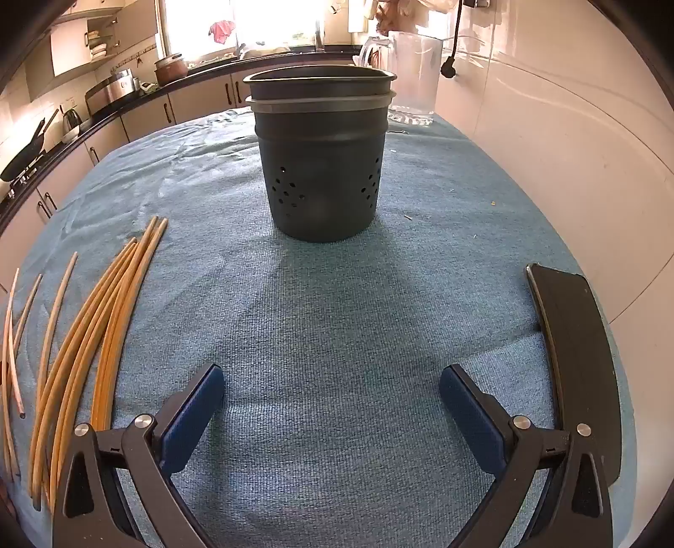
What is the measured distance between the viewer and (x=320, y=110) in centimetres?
8.8

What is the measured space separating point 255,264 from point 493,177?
0.835 feet

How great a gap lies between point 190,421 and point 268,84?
13.2cm

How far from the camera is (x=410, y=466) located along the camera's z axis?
0.084 meters

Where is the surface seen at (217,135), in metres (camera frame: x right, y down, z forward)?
(-0.159, -0.217, 0.288)

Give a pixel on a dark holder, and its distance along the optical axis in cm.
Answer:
[322,169], 11.5 cm

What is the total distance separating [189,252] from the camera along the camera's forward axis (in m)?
0.154

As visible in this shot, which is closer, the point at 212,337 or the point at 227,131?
the point at 212,337

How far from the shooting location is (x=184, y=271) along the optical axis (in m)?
0.145

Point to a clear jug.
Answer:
(415, 72)

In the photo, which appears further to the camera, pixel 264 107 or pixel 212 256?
pixel 212 256

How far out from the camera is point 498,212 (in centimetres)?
18.1

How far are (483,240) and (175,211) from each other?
245mm

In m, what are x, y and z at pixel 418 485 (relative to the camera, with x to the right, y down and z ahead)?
(0.035, 0.078, 0.078)

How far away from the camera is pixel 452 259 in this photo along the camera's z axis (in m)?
0.148

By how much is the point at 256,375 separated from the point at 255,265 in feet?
0.216

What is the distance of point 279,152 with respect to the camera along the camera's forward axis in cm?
10.7

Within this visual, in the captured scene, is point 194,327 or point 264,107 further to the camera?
point 194,327

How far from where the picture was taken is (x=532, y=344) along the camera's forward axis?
111 mm
